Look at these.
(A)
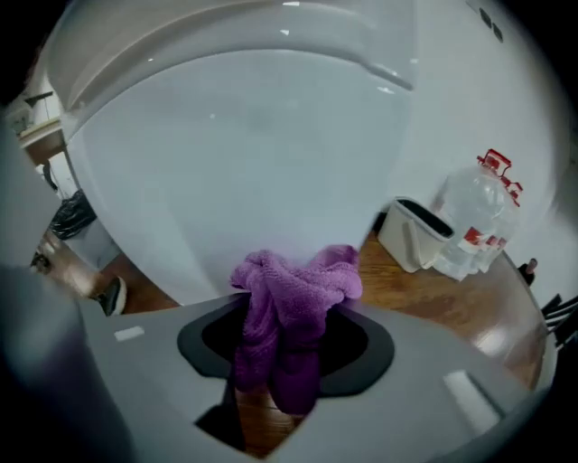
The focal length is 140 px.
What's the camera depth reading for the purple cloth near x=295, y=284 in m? 0.081
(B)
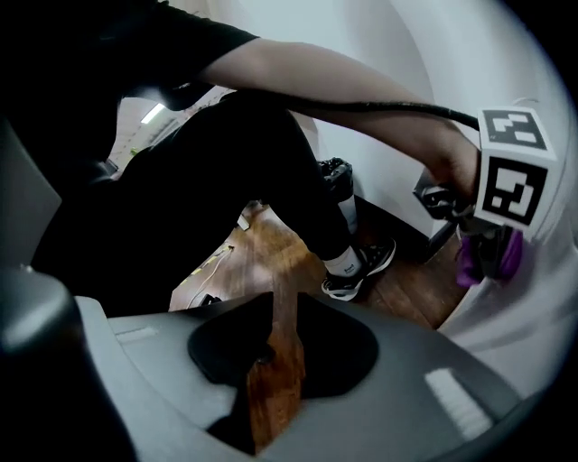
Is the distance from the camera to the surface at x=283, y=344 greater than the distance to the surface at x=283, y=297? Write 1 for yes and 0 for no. 0
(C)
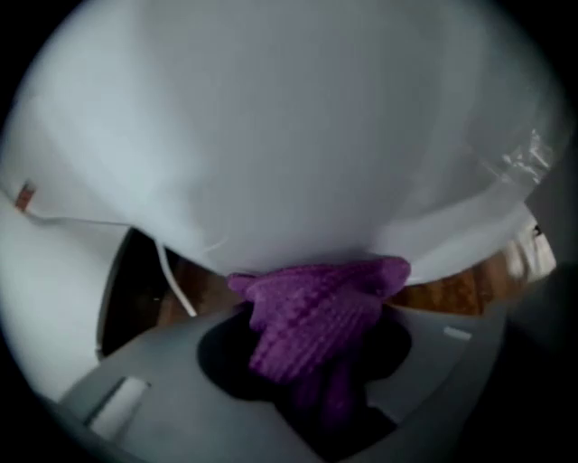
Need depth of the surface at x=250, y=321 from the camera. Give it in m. 0.071
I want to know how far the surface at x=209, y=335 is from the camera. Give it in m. 0.051
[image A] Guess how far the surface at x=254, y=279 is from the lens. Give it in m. 0.090
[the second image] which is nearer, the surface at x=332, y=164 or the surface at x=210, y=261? surface at x=332, y=164
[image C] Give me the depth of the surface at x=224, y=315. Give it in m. 0.066
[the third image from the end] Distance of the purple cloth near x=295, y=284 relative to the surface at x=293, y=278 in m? 0.004
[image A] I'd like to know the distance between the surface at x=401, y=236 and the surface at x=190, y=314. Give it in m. 0.605
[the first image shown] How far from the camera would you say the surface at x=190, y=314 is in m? 0.062
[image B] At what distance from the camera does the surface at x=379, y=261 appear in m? 0.395
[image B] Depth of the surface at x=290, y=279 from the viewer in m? 0.554
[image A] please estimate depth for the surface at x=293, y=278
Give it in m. 0.084
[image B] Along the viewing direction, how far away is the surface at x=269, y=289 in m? 0.563
